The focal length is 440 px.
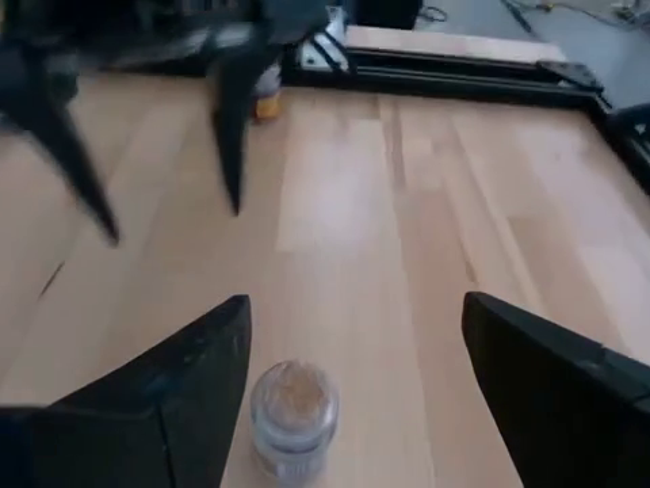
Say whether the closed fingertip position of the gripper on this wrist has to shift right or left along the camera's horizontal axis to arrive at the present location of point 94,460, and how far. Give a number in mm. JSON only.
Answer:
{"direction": "left", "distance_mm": 31}

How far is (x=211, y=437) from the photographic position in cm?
7.7

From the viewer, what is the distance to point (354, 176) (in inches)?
15.24

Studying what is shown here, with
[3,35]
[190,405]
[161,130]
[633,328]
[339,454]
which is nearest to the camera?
[190,405]

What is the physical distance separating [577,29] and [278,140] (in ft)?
11.782

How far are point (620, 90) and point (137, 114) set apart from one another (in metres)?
2.904

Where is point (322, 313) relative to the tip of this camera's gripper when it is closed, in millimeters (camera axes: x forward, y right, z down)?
(177, -9, 26)

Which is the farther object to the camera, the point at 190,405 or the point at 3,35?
the point at 3,35

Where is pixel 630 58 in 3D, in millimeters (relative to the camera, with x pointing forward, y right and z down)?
(2840, 1949, -1180)

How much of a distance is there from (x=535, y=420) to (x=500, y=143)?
41.6cm

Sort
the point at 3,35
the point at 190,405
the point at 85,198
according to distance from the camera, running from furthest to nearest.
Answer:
the point at 85,198 > the point at 3,35 > the point at 190,405

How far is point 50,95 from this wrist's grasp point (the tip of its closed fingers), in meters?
0.149

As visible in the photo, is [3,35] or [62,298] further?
[62,298]

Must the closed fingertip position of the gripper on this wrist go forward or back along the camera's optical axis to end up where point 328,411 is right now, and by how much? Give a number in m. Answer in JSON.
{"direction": "forward", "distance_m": 0.078}

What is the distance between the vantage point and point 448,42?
59.7cm

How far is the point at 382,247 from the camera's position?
0.332 m

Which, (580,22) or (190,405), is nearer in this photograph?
(190,405)

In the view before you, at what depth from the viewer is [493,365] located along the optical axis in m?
0.092

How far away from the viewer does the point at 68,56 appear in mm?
176

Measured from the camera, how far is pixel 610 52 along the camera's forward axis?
290.1 cm

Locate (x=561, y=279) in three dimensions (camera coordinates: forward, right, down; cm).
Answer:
(32.6, 17.3, 2.6)

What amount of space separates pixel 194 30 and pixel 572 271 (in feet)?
0.995

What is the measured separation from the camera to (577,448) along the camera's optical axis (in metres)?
0.068

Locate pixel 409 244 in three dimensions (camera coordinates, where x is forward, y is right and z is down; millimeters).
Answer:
(337, 64, 1)

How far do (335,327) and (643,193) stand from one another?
0.332 meters

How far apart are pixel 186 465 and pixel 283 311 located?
218 mm

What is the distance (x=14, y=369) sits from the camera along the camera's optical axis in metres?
0.241
